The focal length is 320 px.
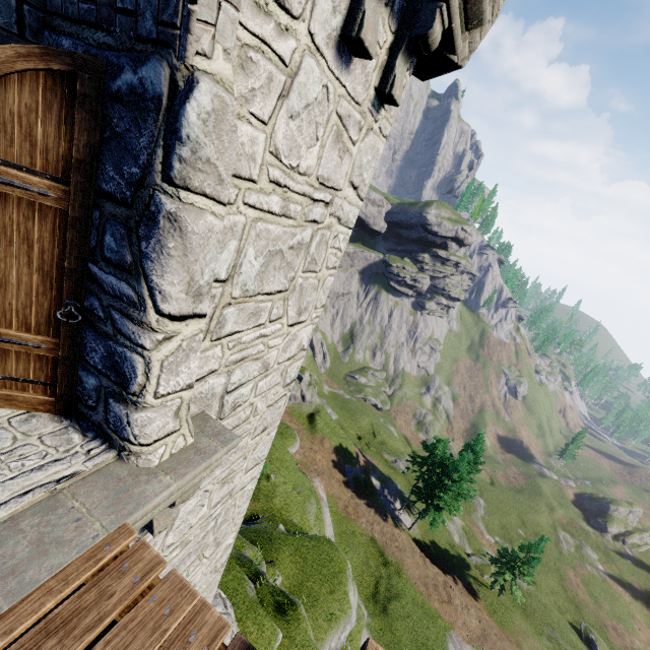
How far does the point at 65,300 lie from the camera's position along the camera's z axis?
237 cm

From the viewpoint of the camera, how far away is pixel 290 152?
2.77m

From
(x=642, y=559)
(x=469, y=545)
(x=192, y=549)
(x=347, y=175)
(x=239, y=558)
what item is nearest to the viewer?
(x=347, y=175)

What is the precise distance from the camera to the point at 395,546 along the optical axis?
118 feet

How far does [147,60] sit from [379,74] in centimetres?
255

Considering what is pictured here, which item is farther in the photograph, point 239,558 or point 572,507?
point 572,507

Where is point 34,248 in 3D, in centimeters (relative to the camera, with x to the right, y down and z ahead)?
(-199, -52, 222)

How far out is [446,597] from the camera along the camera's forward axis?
3375 cm

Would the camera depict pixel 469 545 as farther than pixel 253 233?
Yes

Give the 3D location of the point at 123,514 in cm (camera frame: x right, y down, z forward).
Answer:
(-140, 132, 226)

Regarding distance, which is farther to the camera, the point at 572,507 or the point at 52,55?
the point at 572,507

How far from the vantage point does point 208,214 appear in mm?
2047

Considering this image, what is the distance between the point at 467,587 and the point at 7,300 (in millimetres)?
50378

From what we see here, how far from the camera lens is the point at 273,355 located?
173 inches

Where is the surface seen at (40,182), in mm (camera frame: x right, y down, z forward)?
(-1798, -900, 2051)

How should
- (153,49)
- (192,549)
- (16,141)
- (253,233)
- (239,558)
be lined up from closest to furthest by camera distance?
(153,49), (16,141), (253,233), (192,549), (239,558)

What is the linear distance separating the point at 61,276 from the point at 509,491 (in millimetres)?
82381

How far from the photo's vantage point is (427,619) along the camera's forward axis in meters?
30.1

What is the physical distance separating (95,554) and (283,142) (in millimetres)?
3162

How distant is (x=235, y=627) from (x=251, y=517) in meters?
12.4

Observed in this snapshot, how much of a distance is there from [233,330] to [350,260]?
76.9 metres

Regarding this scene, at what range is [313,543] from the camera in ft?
62.8

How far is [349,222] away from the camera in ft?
14.9
